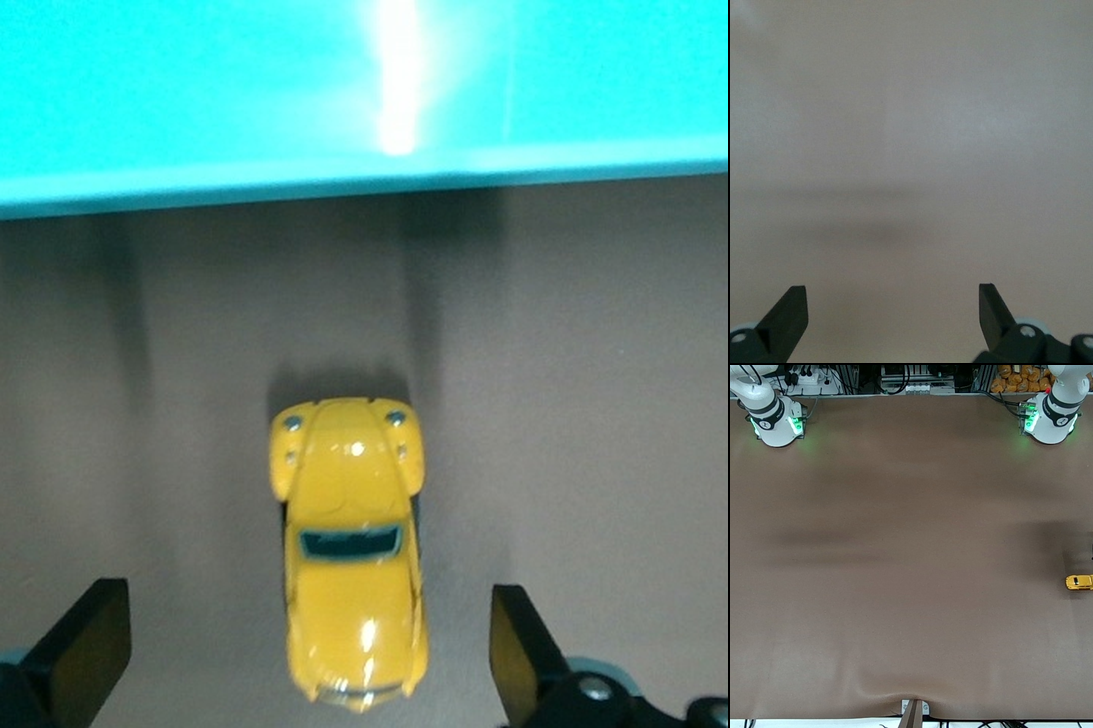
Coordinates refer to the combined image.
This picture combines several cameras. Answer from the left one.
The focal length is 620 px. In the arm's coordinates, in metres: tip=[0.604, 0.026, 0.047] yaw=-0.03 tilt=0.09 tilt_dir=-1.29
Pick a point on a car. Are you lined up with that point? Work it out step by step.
Car: at (349, 546)
Going straight down, the gripper lands at: (311, 607)
Offset right in the picture ≈ 0.012 m
Offset up in the picture ≈ 0.016 m
Picture right, in the arm's axes = (cos(yaw), sin(yaw)) = (cos(-0.03), sin(-0.03)) = (1.000, -0.030)
Picture up, in the arm's axes = (-sin(yaw), cos(yaw)) = (0.030, 1.000)
Move = offset right × picture right + offset up × picture up = 0.012 × (1.000, -0.030) + 0.016 × (0.030, 1.000) = (0.012, 0.016) m
New position = tip + move = (0.604, 0.026) + (0.012, 0.016) = (0.616, 0.042) m
Distance to move = √(0.012² + 0.016²) = 0.02000 m
Lined up (within 0.02 m)? 0.02000 ≥ 0.02, so no
